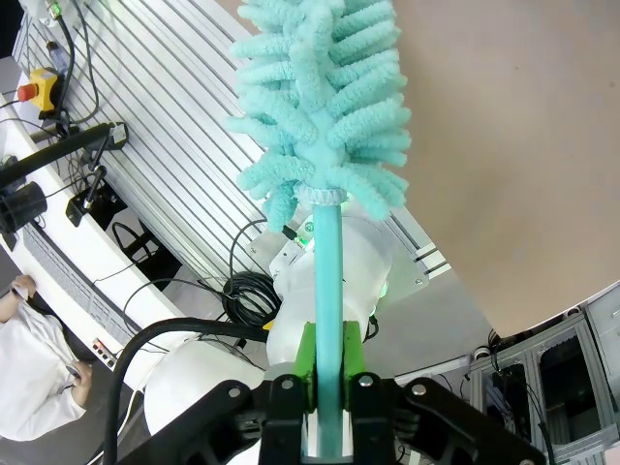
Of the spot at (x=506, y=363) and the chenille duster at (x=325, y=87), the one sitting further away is the spot at (x=506, y=363).
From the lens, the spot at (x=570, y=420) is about 37 in away.
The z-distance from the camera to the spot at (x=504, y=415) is 47 in.
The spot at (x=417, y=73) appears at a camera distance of 11 in.
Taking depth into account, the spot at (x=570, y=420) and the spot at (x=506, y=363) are 17 in apart.
